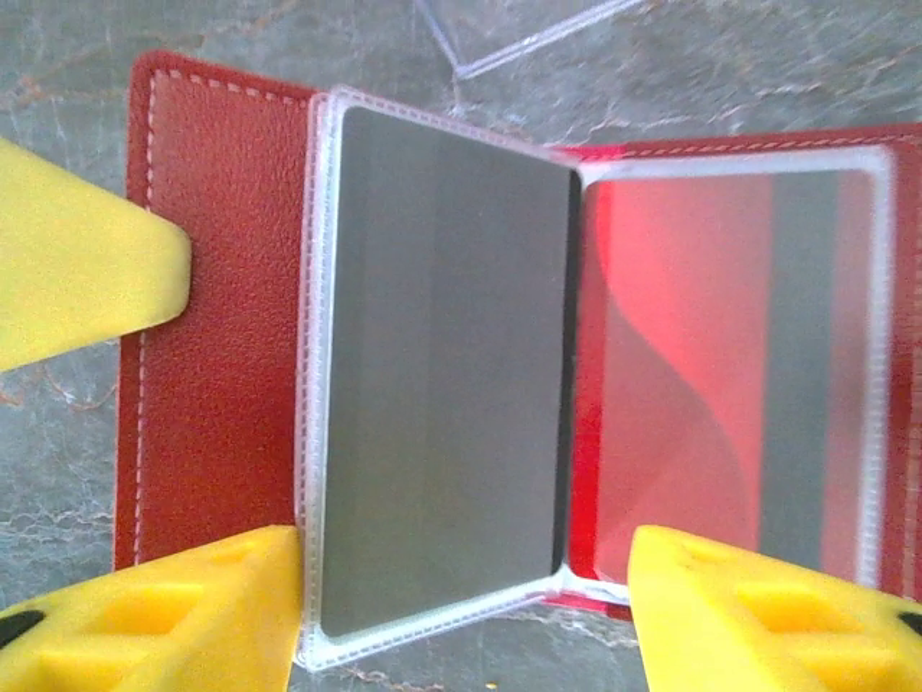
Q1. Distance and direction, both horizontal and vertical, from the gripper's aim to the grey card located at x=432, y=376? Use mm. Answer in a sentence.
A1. The lateral and vertical move bringing the gripper in line with the grey card located at x=432, y=376 is 6 mm left and 23 mm up.

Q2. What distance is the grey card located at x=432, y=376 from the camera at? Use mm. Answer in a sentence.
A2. The z-distance from the camera to the grey card located at x=432, y=376 is 100 mm.

